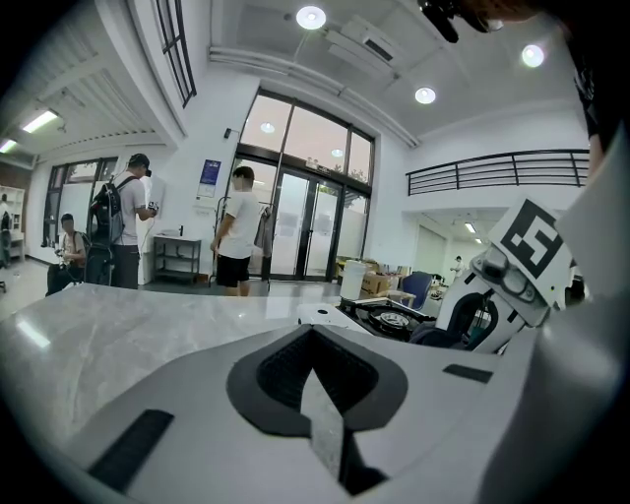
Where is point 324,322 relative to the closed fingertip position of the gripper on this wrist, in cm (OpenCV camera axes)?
(1.9, 8.2, 16.4)

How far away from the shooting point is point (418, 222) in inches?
173.19

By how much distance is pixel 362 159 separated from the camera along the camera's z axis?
3.62 meters

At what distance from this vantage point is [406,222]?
4.10 m

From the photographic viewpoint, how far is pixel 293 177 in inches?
117.75

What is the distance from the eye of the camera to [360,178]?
11.989 feet

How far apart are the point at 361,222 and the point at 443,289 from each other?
4088 millimetres

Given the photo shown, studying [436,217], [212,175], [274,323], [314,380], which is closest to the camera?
[314,380]

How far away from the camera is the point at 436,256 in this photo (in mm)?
5200

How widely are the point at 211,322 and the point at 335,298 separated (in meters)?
0.48

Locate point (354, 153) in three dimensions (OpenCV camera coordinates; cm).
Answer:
(119.9, -270.2, 349.2)

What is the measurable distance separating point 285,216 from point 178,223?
6.646 ft

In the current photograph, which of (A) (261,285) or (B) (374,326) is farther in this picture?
(A) (261,285)

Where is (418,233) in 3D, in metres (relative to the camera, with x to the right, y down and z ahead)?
(3.749, -0.662, 4.468)

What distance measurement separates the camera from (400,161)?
373.6 cm

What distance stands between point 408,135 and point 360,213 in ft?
9.79

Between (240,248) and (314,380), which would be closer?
(314,380)

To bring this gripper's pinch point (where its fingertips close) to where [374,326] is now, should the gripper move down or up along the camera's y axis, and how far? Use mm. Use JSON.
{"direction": "down", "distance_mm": 102}

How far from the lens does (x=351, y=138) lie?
3.40 meters

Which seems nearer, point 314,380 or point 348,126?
point 314,380

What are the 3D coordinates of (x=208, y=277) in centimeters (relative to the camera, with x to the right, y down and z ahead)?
(-178.9, 42.5, 229.6)

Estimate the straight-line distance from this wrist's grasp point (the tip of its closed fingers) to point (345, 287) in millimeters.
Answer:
506

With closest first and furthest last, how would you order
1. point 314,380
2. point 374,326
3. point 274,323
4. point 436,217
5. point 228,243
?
point 314,380, point 374,326, point 274,323, point 228,243, point 436,217

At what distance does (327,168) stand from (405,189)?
8.618 feet

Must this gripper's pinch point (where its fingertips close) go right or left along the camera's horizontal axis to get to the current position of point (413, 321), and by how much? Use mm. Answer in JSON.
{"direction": "right", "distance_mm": 245}

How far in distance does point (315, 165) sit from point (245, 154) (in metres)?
1.51

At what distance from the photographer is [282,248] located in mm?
3126
